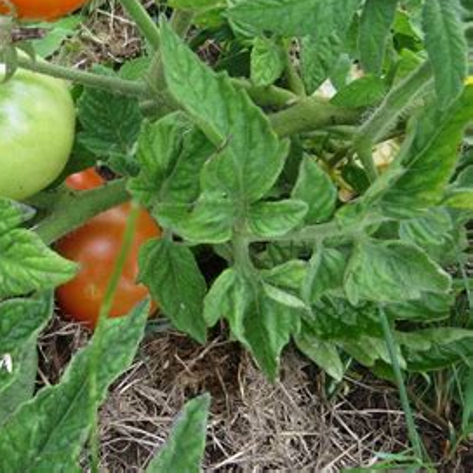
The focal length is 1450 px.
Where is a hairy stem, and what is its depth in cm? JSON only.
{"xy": [84, 77], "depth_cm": 60.4}
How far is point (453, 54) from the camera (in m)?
0.501
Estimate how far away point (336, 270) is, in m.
0.574
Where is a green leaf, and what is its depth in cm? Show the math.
Position in the image: (225, 124)
Edges: (164, 28), (266, 192)
Size in the image = sqrt((266 - 164)**2 + (192 - 28)**2) = 193 px
Actual size ~ 7.2 cm
Distance from the camera = focal length * actual size / size in the image = 1450 * 7.2 / 193 = 54.1 cm
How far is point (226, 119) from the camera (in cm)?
54.4
